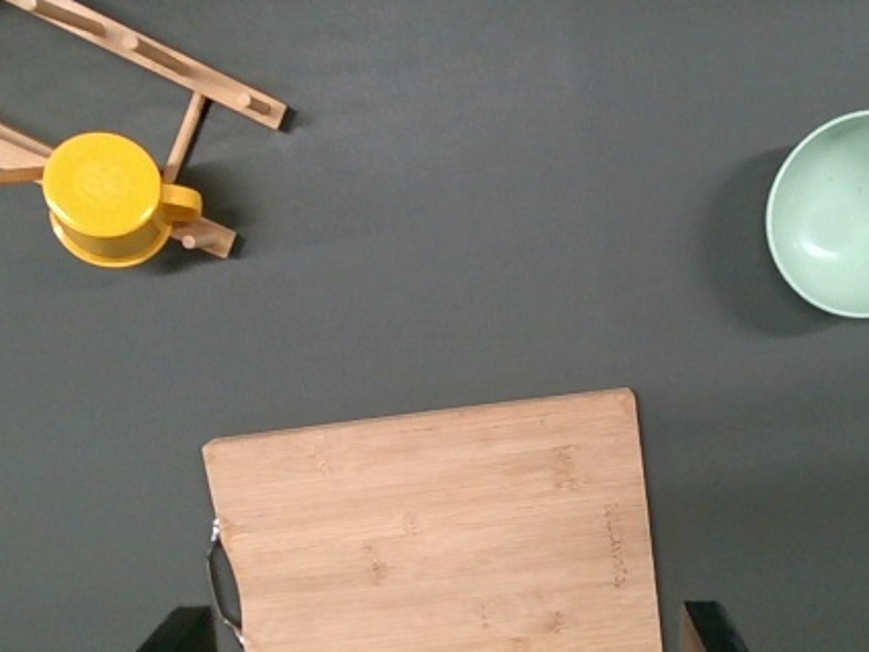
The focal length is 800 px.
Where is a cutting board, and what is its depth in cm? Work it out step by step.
Position in the image: (451, 556)
Edge pixels: (235, 584), (649, 535)
Span in the image = sqrt((649 - 235)^2 + (584 - 535)^2) = 417 px
Physical span ≈ 32.7 cm
Depth = focal length * physical span / span in the image = 800 * 32.7 / 417 = 62.7 cm
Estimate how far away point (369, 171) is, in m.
0.580
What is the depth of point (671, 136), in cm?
56.7
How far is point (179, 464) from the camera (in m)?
0.622
